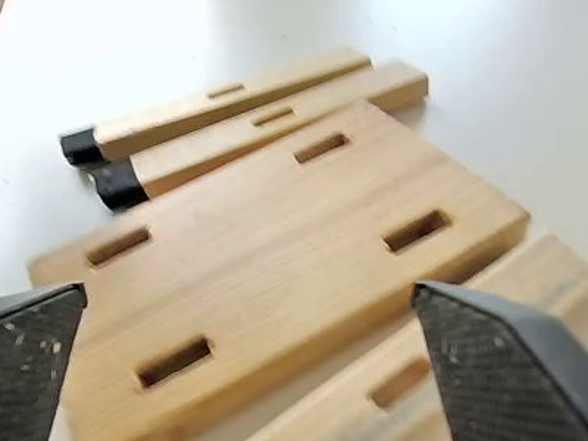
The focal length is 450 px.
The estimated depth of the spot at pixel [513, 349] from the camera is 67 millimeters.
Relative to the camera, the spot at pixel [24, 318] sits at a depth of 73 millimeters.
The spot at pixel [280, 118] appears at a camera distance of 276 millimeters.
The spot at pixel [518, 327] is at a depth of 68 millimeters.
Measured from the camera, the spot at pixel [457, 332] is 83 millimeters away.
